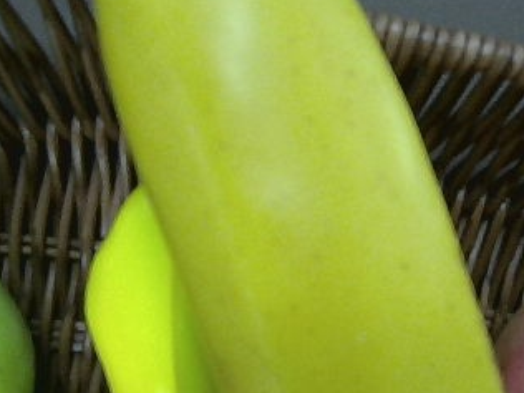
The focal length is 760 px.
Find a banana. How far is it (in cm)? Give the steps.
Pixel: (286, 174)
Endpoints: (182, 281), (440, 192)
Size in pixels = √((440 − 182)² + (281 − 192)²) = 273 px
Actual size ≈ 3.3 cm
Distance = focal length × actual size / size in pixels = 760 × 3.3 / 273 = 9.2 cm
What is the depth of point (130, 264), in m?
0.140
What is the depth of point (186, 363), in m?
0.106
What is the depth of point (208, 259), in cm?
8.9
